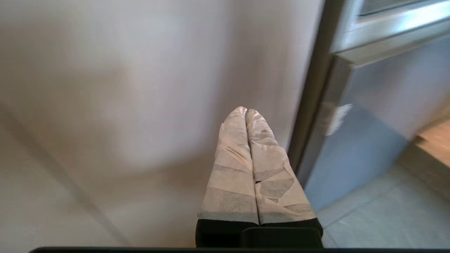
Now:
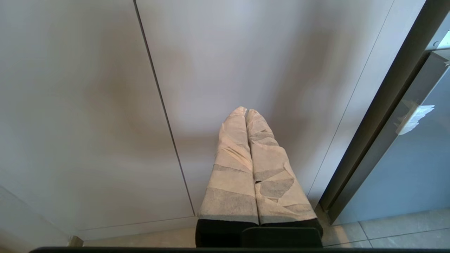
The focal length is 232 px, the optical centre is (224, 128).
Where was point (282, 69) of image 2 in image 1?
[194, 99]
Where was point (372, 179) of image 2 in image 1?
[314, 177]
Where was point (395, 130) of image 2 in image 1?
[323, 131]
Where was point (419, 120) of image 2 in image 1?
[342, 119]
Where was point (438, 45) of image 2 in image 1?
[339, 47]
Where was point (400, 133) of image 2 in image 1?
[327, 134]
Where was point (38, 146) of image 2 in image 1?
out of view
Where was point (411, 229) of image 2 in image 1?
[355, 206]
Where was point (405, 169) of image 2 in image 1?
[339, 160]
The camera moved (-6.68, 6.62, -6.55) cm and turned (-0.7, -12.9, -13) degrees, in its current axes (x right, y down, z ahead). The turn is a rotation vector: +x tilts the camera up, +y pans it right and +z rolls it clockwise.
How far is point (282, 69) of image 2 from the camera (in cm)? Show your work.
In image 1: (194, 99)
Lens distortion: small
Corrected for the turn = (194, 99) rotated by (0.7, 12.9, 13) degrees = (254, 96)
Shift in x = 254 − 282 = -28 px
Pixels from centre = 254 − 224 = 30 px
Depth = (focal length × move right − pixels from centre × move ahead) ÷ shift = (232 × (-6.68) − 30 × (-6.55)) ÷ (-28) = (-1549.76 − (-196.5)) ÷ (-28) = -1353.26 ÷ (-28) = 48.3 cm
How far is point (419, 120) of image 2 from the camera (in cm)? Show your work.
In image 1: (342, 119)
Lens distortion: small
Corrected for the turn = (342, 119) rotated by (0.7, 12.9, 13) degrees = (416, 152)
Shift in y = 152 − 120 = 32 px
Pixels from centre = 152 − 128 = 24 px
Depth = (focal length × move down − pixels from centre × move ahead) ÷ shift = (232 × 6.62 − 24 × (-6.55)) ÷ 32 = (1535.84 − (-157.2)) ÷ 32 = 1693.04 ÷ 32 = 52.9 cm
